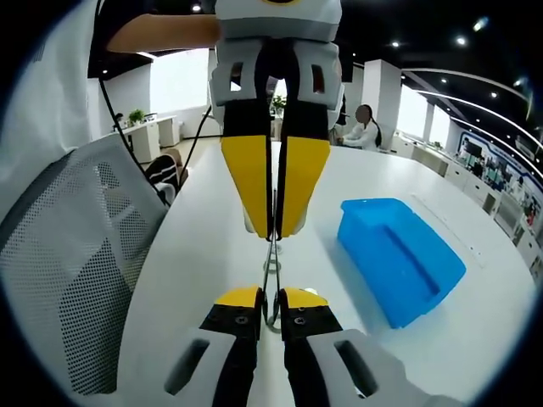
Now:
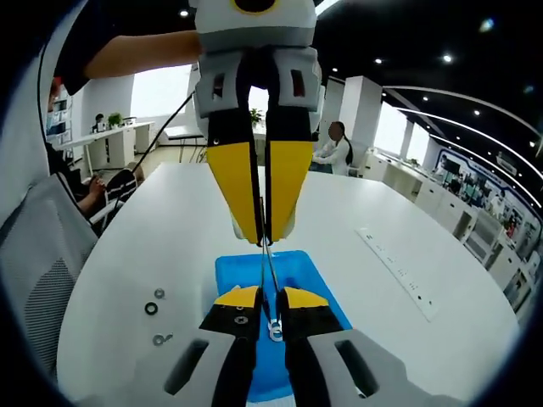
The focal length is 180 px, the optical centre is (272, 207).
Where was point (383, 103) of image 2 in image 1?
[403, 86]
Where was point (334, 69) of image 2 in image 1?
[353, 54]
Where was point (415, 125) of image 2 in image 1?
[435, 108]
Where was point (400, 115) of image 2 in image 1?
[421, 98]
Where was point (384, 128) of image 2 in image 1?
[406, 111]
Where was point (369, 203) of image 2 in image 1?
[413, 176]
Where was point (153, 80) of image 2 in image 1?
[171, 76]
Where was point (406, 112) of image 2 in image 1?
[426, 94]
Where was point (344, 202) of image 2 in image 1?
[395, 173]
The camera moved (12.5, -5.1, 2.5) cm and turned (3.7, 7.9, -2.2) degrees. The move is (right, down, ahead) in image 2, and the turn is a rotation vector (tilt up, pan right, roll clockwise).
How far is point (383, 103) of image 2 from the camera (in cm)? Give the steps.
Match in image 1: (403, 86)
Lens distortion: too large to triangulate
Estimated depth ~ 377.4 cm
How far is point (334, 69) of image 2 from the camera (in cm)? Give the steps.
Match in image 1: (353, 54)
Lens distortion: too large to triangulate
Estimated depth ~ 328.9 cm
